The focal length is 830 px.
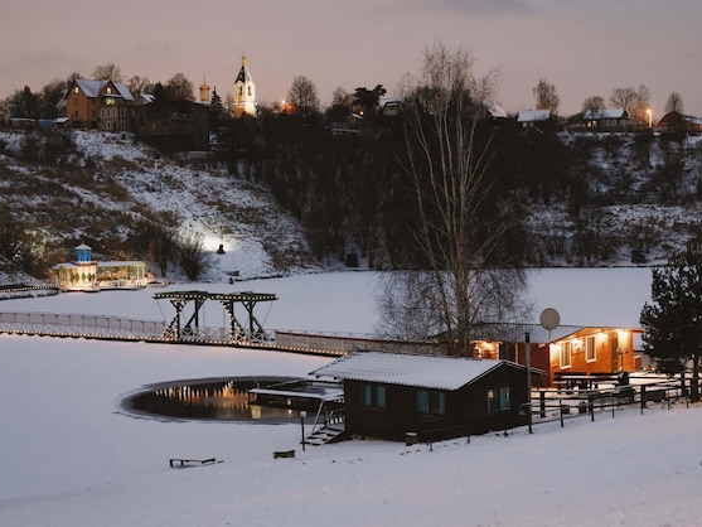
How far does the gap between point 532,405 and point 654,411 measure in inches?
141

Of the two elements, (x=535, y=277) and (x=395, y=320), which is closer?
(x=395, y=320)

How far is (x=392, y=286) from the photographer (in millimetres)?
31229

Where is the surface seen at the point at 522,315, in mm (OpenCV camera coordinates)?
(6205, 1893, 30070)

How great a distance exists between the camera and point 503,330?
2999 cm

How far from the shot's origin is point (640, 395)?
23484 millimetres

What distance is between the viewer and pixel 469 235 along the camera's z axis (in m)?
32.6

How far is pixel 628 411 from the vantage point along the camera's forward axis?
75.6 feet

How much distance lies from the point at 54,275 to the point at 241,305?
86.6 ft

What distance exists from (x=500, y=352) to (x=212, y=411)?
1069cm

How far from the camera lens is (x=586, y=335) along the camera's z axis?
3142 centimetres

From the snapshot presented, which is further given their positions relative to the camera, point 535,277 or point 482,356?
point 535,277

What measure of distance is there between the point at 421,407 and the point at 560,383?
28.6 feet

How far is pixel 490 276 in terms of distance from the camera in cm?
2923

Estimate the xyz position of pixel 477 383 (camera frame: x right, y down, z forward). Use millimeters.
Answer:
(3364, 3212, 22175)

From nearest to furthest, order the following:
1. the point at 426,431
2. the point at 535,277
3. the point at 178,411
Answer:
the point at 426,431 < the point at 178,411 < the point at 535,277

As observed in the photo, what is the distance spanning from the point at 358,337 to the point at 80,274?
131 feet

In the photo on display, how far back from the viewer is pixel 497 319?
2998cm

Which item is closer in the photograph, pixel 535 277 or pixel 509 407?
pixel 509 407

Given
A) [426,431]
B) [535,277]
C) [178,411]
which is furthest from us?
[535,277]

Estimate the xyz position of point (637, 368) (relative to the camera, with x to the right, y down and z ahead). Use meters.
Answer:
(11.56, 4.25, 33.55)

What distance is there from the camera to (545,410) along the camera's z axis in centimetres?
2426

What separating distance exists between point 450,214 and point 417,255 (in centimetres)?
928
